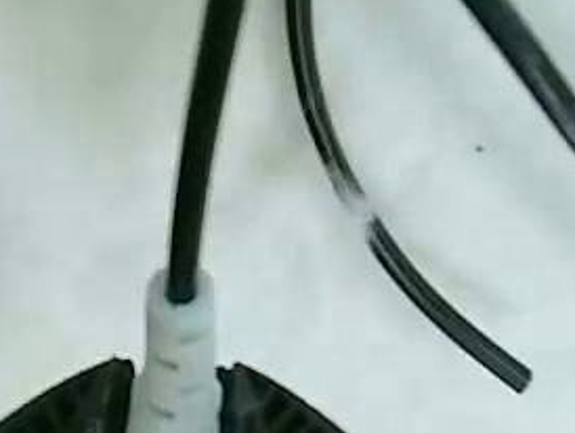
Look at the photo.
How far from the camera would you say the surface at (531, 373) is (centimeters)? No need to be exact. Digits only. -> 18
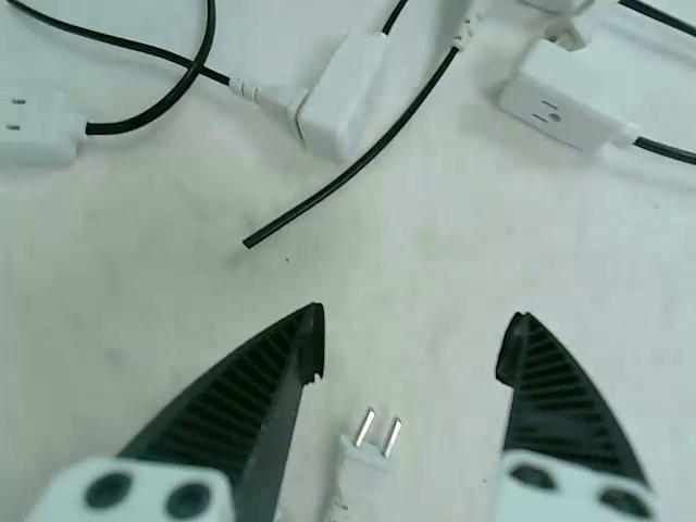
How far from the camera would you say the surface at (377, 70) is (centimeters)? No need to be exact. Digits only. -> 21
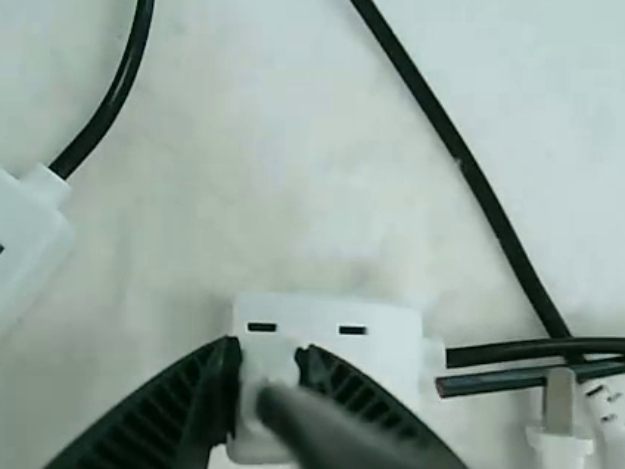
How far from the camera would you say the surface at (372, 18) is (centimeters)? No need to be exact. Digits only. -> 20
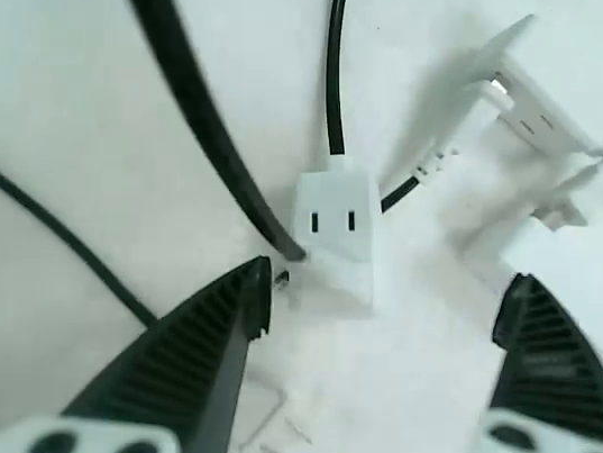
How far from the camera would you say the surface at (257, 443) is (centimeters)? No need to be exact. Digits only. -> 18
